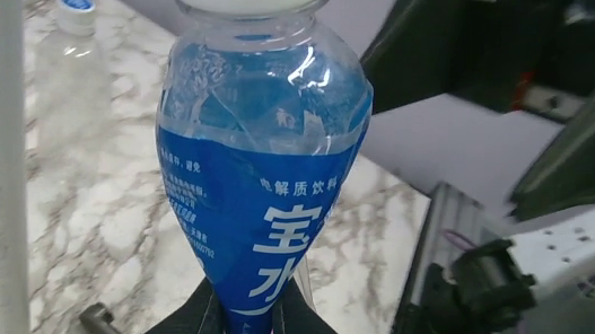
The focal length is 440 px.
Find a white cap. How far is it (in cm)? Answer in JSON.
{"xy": [76, 8], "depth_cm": 36.8}
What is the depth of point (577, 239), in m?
0.447
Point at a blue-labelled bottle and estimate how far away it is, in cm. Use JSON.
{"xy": [265, 104], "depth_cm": 8.6}
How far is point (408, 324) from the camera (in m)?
0.561
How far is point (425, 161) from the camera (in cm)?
78.5
